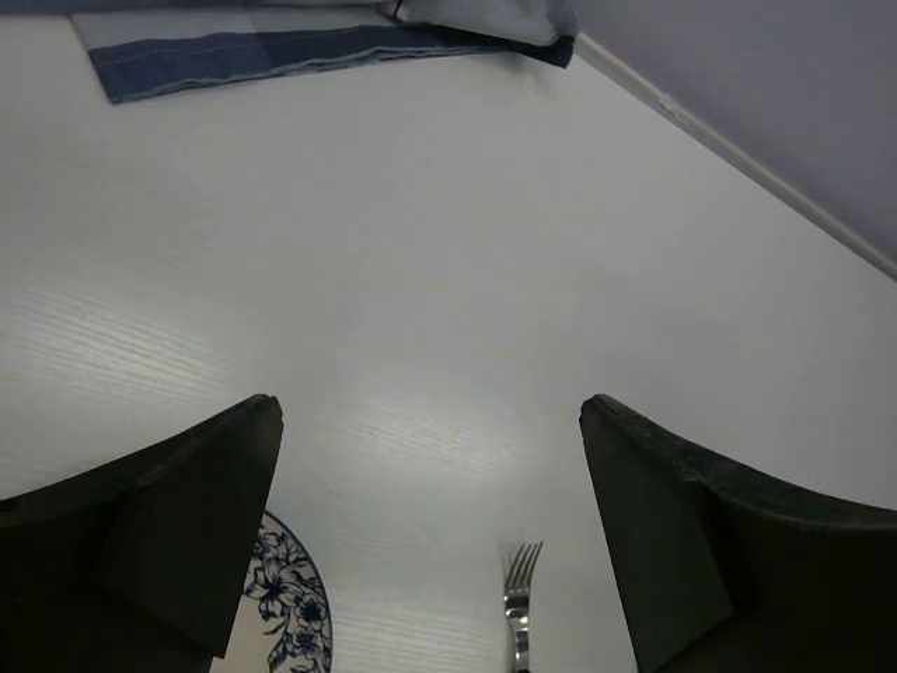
My fingers vs the fork at (519, 582): how far apart, left to right?
0.06m to the right
Would the hand remain short of the fork at (519, 582) following a 0.02m forward move along its axis? Answer yes or no.
Yes
